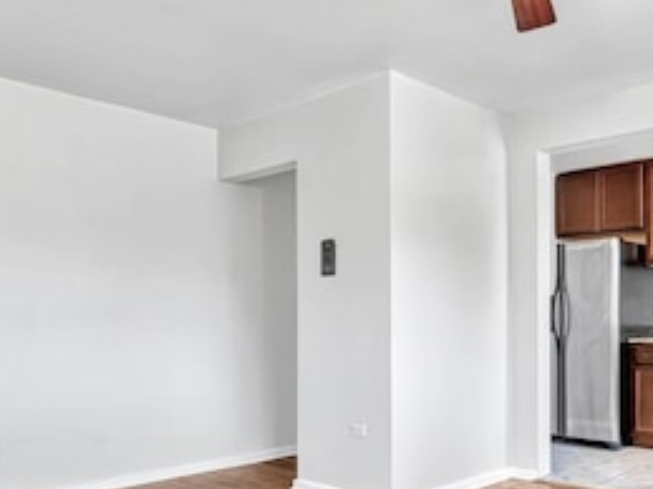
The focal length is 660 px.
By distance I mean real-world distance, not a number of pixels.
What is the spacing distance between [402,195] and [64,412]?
262cm

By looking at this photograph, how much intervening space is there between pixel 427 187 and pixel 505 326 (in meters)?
1.16

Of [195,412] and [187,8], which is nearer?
[187,8]

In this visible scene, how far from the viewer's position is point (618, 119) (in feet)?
12.8

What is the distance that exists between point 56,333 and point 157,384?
72cm

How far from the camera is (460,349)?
4.21 m

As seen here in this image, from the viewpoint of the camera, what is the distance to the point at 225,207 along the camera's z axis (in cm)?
561

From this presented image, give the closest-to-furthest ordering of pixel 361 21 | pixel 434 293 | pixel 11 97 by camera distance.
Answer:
pixel 361 21
pixel 434 293
pixel 11 97

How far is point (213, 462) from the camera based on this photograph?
535 centimetres

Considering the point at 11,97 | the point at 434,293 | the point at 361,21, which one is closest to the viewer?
the point at 361,21

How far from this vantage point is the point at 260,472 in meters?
5.13

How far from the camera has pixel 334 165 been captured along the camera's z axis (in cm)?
444

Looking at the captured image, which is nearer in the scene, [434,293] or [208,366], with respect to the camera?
[434,293]

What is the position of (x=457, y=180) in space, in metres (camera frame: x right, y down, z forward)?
(0.87, -0.42, 4.34)

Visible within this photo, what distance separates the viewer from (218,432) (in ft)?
17.8

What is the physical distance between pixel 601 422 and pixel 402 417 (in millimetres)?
2265

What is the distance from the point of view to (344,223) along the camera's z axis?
4296 millimetres

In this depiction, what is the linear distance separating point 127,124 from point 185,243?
869 mm

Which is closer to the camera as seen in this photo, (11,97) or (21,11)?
(21,11)

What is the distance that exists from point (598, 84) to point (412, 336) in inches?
74.9

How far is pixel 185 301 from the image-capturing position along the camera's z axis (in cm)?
536

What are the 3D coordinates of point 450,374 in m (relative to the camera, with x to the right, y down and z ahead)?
(0.79, 0.83, 4.13)

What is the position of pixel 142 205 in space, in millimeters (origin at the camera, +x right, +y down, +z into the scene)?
(-1175, -230, 5255)
